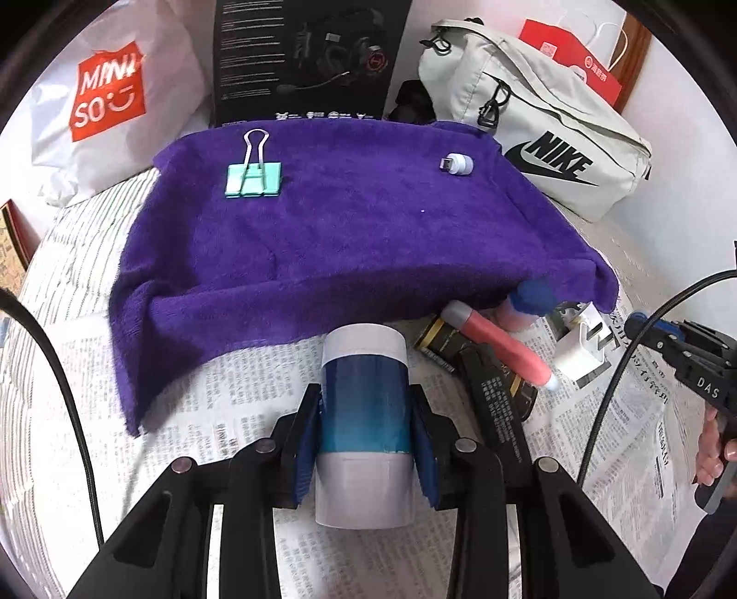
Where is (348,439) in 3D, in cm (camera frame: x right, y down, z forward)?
(-0.5, 3.7, 8.4)

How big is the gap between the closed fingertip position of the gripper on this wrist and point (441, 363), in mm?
44

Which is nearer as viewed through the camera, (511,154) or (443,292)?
(443,292)

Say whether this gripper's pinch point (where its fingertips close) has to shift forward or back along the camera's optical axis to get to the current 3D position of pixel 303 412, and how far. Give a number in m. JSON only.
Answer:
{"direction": "back", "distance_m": 0.038}

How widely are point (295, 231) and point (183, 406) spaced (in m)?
0.12

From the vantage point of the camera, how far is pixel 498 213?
0.765 ft

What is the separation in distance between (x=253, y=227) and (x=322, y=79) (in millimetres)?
220

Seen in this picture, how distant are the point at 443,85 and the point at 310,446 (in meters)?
0.40

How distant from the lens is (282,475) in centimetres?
6.6

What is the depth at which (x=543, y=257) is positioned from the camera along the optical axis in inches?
8.29

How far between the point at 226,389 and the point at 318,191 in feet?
0.52

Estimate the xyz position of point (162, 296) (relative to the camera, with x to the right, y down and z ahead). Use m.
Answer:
(-0.088, -0.011, 0.101)

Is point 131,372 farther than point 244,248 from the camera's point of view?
No

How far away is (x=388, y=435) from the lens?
0.280ft

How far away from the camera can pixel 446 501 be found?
2.38 inches

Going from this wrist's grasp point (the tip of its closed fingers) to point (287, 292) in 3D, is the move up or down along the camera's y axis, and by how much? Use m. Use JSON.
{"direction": "up", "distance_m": 0.046}

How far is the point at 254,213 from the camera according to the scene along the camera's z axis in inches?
6.96

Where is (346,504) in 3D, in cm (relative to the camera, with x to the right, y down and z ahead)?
(-0.5, 5.7, 7.5)

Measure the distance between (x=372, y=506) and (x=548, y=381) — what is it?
4.95 inches

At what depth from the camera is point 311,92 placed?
0.792 ft

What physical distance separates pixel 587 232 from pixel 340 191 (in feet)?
1.12

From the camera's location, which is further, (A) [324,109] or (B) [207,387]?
(A) [324,109]

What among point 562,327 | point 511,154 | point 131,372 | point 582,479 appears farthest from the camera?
point 511,154

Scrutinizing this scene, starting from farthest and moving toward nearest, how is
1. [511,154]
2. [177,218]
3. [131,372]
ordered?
1. [511,154]
2. [177,218]
3. [131,372]

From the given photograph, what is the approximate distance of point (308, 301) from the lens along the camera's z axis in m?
0.12

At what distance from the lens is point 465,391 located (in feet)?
0.46

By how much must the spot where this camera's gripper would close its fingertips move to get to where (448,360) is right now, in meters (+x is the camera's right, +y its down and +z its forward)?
(0.043, -0.014, 0.008)
